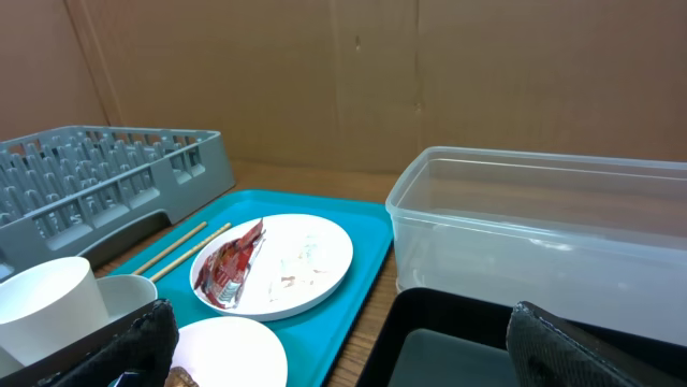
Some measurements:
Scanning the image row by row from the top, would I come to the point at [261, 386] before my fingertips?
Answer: no
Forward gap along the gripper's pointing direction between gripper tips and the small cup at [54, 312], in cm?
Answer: 12.5
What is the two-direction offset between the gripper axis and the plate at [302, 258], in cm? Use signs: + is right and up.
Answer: (-4.8, -17.7)
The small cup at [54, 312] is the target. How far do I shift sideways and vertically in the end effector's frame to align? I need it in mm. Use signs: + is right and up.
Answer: (-216, -118)
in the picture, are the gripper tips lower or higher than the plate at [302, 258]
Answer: lower
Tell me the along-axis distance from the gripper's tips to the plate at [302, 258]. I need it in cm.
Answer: 27.8
